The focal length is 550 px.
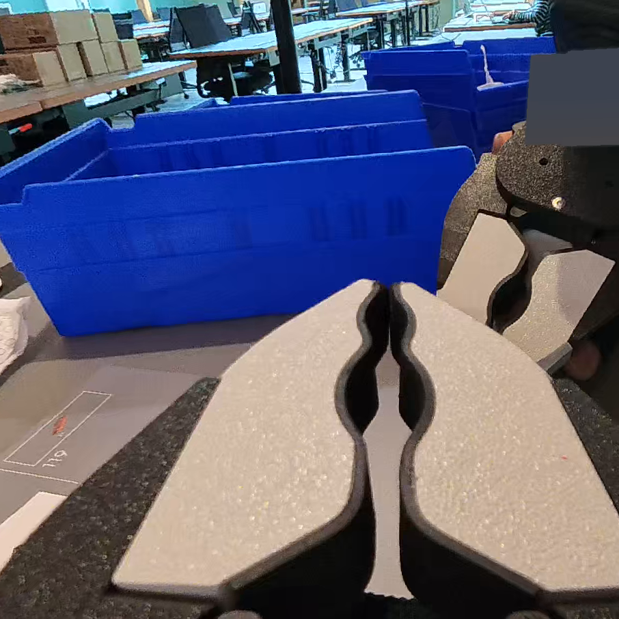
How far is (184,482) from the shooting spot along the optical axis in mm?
77

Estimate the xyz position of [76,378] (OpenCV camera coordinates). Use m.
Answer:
(-0.132, 0.042, 0.343)

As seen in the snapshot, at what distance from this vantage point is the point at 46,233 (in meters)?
0.343

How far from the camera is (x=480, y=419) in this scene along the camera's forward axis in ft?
0.270

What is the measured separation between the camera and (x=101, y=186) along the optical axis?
1.065 feet

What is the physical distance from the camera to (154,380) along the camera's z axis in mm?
328

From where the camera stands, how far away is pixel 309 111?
1.647 ft

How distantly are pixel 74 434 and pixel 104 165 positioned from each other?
28.5cm

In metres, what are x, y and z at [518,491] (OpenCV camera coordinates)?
(0.028, 0.025, 0.070)

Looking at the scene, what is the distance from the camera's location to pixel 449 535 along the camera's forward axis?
0.065 meters

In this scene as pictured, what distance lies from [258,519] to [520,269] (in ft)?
0.607

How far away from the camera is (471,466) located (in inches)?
2.93

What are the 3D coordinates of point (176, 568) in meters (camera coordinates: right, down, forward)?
(-0.015, 0.031, 0.066)

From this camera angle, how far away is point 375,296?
11.8 centimetres
